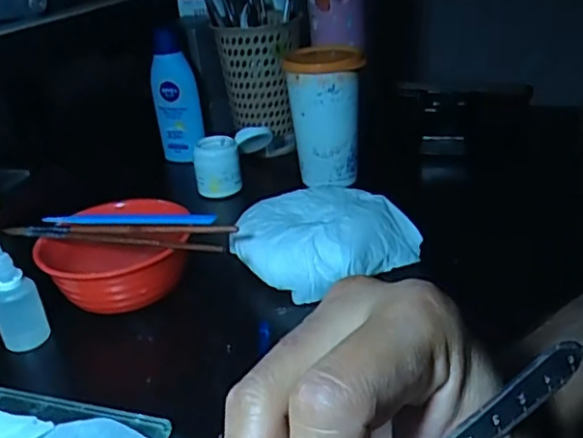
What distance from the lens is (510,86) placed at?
663 mm

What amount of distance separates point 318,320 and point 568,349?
0.073 meters

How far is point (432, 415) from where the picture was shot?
0.563ft

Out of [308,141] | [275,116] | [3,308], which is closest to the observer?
[3,308]

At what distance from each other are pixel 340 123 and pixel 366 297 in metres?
0.390

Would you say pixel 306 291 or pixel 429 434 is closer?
pixel 429 434

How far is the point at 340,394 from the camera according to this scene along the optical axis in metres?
0.149

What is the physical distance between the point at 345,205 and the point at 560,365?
29.8 cm

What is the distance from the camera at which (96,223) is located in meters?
0.453

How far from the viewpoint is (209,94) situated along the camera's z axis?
2.301 ft

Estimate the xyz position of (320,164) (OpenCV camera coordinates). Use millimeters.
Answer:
(28, -52, 581)

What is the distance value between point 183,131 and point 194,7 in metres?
0.156

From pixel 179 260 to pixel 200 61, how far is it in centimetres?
34.9

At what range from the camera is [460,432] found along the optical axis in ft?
0.552

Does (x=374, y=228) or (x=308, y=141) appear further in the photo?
(x=308, y=141)

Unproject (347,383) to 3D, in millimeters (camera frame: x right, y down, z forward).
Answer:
(14, 40, 151)

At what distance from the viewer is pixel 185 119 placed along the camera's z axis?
665 mm

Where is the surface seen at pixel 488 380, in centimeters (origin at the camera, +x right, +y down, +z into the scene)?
(5.6, 4.6, 17.6)

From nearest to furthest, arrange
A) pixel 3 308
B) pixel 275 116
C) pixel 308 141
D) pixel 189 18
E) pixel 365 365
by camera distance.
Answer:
pixel 365 365
pixel 3 308
pixel 308 141
pixel 275 116
pixel 189 18

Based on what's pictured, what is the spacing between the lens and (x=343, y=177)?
1.932 feet

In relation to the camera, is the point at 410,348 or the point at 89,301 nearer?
the point at 410,348

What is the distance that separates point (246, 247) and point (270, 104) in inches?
9.61

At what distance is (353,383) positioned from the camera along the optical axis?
151 mm
